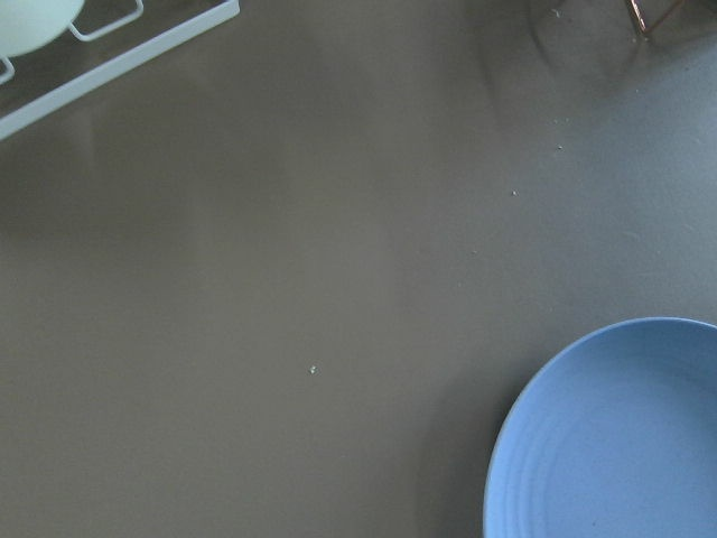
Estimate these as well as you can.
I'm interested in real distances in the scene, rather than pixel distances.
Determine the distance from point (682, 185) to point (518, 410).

18.5 centimetres.

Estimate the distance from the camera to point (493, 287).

29.3 centimetres.

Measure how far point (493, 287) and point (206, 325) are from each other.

15.6 centimetres.

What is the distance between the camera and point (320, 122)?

29.6 centimetres.

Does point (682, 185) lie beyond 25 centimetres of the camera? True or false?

True.

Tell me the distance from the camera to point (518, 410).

26.8 centimetres.

